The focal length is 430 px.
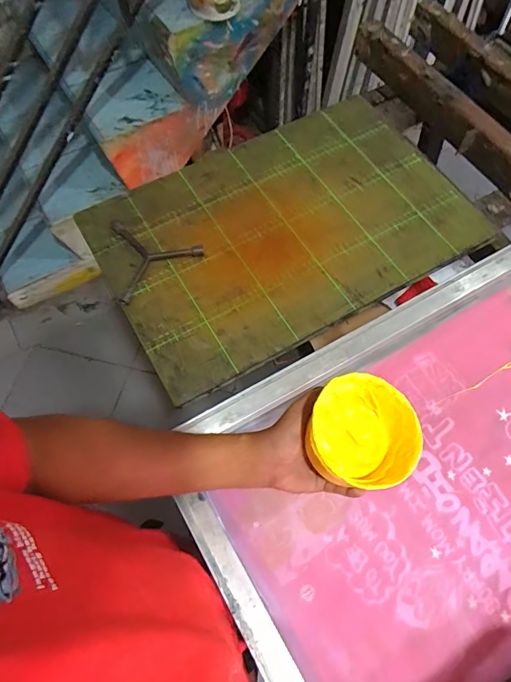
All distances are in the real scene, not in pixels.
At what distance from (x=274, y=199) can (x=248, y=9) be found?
36.04 inches

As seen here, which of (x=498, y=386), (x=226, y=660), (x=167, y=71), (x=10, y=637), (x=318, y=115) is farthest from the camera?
(x=167, y=71)

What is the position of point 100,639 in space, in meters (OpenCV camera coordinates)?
(-0.100, 0.194, 0.263)

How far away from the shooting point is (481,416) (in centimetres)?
58.3

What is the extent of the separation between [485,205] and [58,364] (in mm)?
1437

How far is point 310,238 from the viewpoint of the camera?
2.389 ft

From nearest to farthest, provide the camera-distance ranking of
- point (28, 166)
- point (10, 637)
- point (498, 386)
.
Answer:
point (10, 637) → point (498, 386) → point (28, 166)

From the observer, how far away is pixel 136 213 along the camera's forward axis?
0.744 m

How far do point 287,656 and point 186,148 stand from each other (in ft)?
4.959

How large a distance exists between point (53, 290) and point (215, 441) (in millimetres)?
1458

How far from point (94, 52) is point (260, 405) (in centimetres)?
149.1

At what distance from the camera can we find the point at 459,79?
2.945 feet

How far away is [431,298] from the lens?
2.078ft

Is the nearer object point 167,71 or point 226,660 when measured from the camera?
point 226,660

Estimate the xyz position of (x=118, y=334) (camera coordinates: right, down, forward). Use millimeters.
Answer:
(-523, -20, 1655)

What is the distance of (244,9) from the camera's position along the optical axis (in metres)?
1.320

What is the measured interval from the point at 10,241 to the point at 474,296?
1.593m

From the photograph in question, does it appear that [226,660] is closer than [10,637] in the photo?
No

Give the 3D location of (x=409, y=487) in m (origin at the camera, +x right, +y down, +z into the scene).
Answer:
(0.199, 0.189, 0.541)

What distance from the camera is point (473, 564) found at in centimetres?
49.6

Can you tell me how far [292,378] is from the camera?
0.581 meters

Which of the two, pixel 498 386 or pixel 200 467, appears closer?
pixel 200 467

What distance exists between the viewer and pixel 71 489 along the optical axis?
0.395 meters
